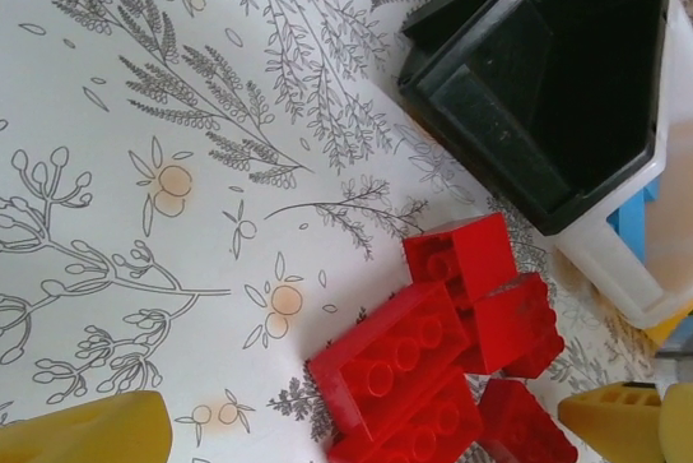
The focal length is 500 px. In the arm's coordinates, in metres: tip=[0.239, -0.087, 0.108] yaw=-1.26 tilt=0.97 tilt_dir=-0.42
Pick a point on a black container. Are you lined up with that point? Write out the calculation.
Black container: pixel (531, 73)
Spot straight below the gripper: (206, 380)
Gap right in the picture ≈ 0.199 m
Gap up in the picture ≈ 0.181 m
Picture right, in the arm's axes = (cos(yaw), sin(yaw)) = (cos(-1.26), sin(-1.26)) = (0.306, -0.952)
Picture up, in the arm's axes = (-sin(yaw), cos(yaw)) = (0.952, 0.306)
Move = gap right × picture right + gap up × picture up = 0.199 × (0.306, -0.952) + 0.181 × (0.952, 0.306) = (0.233, -0.134) m
Goal = tip + move = (0.239, -0.087) + (0.233, -0.134) = (0.472, -0.221) m
Distance to move = √(0.233² + (-0.134)²) = 0.269 m
Lined up (within 0.02 m)? 0.269 ≥ 0.02, so no
